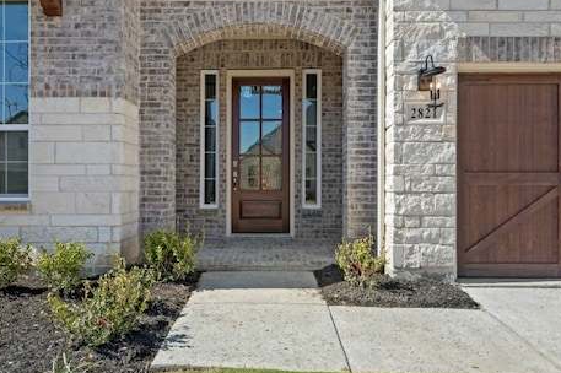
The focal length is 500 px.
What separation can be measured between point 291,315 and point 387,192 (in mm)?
2108

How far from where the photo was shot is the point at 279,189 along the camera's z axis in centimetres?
832

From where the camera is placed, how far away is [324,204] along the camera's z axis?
8.07 metres

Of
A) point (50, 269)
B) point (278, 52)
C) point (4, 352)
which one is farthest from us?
point (278, 52)

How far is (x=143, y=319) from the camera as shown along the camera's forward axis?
446 centimetres

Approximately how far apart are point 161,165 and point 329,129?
2.87m

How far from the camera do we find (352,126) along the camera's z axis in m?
6.41

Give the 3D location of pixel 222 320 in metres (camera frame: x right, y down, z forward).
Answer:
(-0.54, 1.24, 4.61)

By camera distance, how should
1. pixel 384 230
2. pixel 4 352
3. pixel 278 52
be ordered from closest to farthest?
pixel 4 352 < pixel 384 230 < pixel 278 52

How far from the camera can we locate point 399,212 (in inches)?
228

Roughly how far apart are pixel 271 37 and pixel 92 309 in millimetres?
4652

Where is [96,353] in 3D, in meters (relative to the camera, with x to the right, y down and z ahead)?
(-1.37, 1.24, 3.68)

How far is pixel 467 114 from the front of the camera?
5946 mm

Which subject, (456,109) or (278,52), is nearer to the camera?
(456,109)

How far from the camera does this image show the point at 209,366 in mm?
3651

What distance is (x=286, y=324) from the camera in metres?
4.56

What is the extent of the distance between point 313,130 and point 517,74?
3.15m

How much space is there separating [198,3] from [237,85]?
208 centimetres

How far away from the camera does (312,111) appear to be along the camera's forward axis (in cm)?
810

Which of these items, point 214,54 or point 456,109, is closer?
point 456,109

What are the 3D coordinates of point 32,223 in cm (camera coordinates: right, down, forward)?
(-293, 44, 576)

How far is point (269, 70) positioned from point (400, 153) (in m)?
3.25

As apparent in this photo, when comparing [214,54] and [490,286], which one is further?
[214,54]
